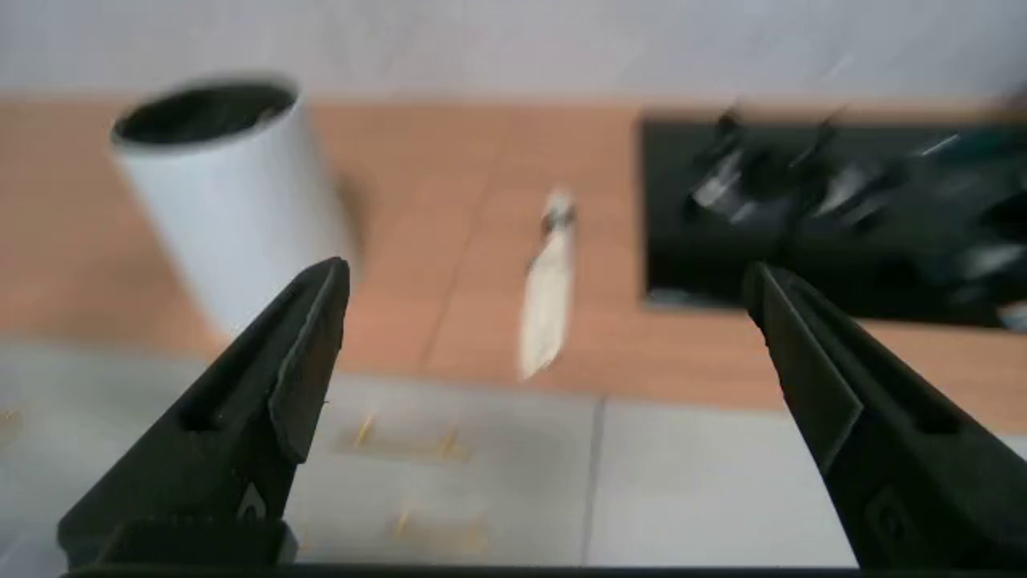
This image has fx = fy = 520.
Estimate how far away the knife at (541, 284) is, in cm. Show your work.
True size ≈ 4.7 cm
Edge pixels: (525, 282), (572, 289)
Size in pixels = √((572 − 525)² + (289 − 282)²) = 48 px
Distance from the camera = focal length × true size / size in pixels = 520 × 4.7 / 48 = 50.9 cm
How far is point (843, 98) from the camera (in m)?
0.842
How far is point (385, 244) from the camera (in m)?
0.593
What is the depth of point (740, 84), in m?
0.849
